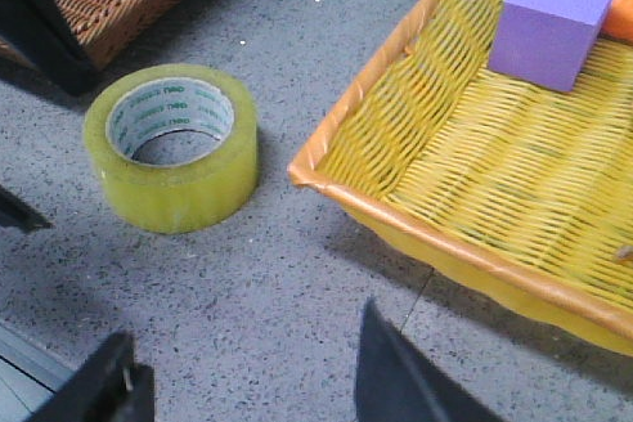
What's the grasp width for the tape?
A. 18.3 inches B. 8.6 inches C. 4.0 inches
C.
